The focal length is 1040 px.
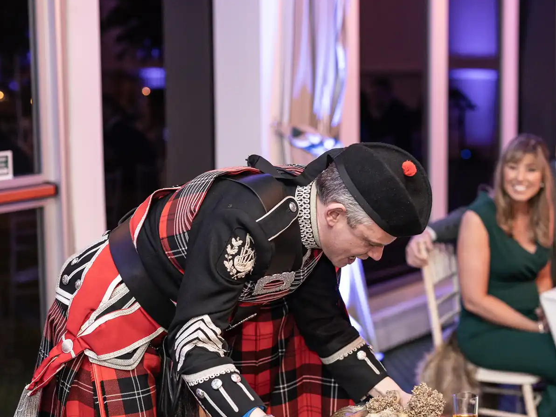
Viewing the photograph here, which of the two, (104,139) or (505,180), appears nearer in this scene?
(505,180)

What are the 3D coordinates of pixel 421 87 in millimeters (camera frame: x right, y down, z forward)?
(875, -736, 6309)

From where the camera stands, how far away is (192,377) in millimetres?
1862

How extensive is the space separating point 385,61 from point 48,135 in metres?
2.81

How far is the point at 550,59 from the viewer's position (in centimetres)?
752

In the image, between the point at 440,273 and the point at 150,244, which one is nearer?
the point at 150,244

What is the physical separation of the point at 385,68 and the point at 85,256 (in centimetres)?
421

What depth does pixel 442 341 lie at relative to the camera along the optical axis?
12.2 feet

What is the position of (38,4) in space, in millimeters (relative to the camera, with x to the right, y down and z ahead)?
(-855, -727, 3796)

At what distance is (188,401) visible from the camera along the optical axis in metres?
2.12

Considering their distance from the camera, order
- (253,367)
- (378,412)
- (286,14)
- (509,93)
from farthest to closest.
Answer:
(509,93) > (286,14) > (253,367) > (378,412)

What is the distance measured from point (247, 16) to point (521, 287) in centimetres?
165

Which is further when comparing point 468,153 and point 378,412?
point 468,153

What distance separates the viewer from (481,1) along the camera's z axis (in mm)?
6894

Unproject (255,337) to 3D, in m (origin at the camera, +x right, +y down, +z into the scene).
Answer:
(-0.05, 0.30, 2.37)

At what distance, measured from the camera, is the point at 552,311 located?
3.33m

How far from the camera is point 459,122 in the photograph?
698 cm

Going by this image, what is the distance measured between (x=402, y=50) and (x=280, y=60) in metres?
2.02

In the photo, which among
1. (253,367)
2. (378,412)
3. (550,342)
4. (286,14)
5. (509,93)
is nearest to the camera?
(378,412)

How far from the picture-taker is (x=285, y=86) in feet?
14.5

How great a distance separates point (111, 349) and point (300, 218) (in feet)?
1.58

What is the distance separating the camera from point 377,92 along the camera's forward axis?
6168mm

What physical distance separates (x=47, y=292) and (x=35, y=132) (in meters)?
0.61
